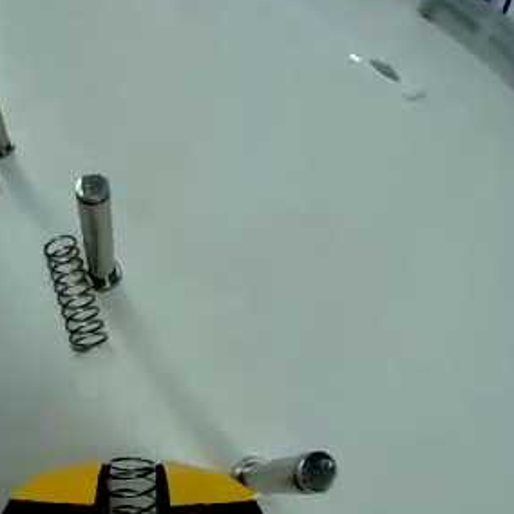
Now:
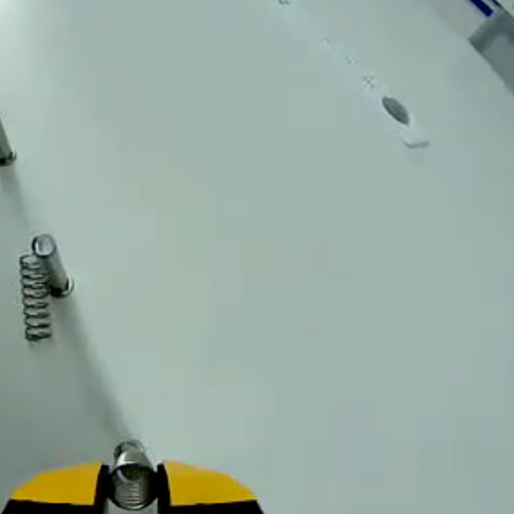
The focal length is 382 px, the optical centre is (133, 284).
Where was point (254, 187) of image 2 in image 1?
[289, 143]
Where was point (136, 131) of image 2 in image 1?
[147, 106]
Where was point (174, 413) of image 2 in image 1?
[292, 404]
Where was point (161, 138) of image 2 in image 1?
[176, 109]
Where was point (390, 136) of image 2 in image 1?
[385, 92]
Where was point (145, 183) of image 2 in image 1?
[174, 151]
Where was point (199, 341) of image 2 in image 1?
[294, 308]
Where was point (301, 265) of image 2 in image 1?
[364, 210]
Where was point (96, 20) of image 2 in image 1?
[72, 26]
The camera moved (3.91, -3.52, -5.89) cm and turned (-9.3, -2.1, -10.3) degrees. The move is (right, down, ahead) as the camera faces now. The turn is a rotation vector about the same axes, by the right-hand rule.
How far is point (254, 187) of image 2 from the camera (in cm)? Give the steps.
In image 1: (289, 143)
Lens distortion: too large to triangulate
Depth: about 25.8 cm
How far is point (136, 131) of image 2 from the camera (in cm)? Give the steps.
In image 1: (147, 106)
Lens distortion: too large to triangulate
Depth: about 27.1 cm
